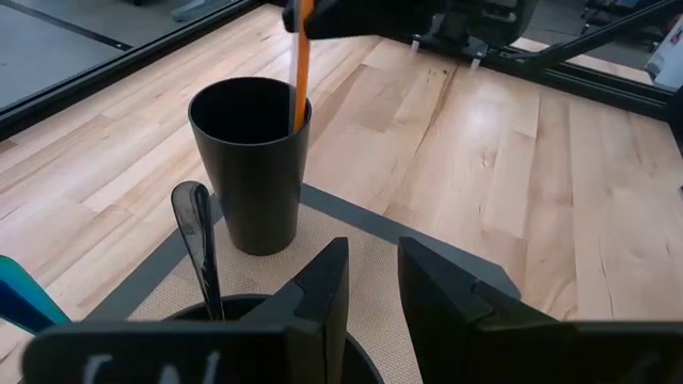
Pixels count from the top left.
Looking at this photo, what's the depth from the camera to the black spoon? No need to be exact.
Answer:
approx. 18 cm
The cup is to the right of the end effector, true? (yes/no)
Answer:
no
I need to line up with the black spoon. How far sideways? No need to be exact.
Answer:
left 9 cm
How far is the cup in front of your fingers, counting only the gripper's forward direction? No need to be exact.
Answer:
approx. 11 cm
